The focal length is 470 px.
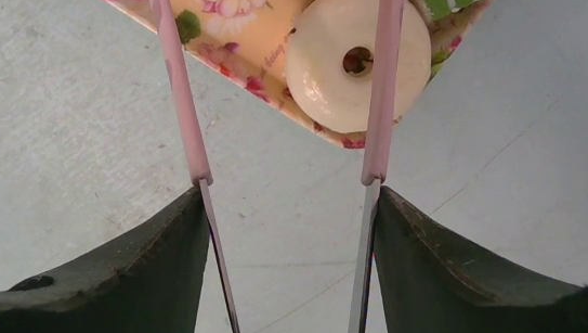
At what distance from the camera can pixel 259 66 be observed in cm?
23.6

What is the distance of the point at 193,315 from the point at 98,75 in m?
0.15

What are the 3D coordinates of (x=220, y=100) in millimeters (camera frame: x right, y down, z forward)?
(-39, -35, 244)

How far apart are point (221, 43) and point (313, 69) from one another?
2.04 inches

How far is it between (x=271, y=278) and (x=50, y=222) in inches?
5.18

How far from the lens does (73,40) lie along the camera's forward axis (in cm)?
22.3

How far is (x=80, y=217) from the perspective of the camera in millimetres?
261

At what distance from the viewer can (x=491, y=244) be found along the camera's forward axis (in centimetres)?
30.3

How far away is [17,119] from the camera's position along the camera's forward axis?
23.5 centimetres

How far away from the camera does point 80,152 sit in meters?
0.25

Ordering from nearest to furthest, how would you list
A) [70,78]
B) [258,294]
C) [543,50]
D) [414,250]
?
1. [414,250]
2. [70,78]
3. [543,50]
4. [258,294]

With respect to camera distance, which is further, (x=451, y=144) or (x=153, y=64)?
(x=451, y=144)

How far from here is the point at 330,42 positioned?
207 millimetres

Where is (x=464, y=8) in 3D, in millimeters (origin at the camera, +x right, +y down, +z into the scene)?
(86, -80, 231)

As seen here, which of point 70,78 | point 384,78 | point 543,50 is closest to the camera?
point 384,78

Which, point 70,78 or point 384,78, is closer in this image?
point 384,78

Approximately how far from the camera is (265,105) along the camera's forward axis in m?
0.25

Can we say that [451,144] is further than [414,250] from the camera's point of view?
Yes

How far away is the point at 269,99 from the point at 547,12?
15.8cm

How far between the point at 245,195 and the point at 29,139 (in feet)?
0.39

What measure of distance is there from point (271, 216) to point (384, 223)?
0.16m

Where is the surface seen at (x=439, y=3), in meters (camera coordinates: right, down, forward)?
(0.066, -0.074, 0.208)

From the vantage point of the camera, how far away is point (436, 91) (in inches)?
10.12
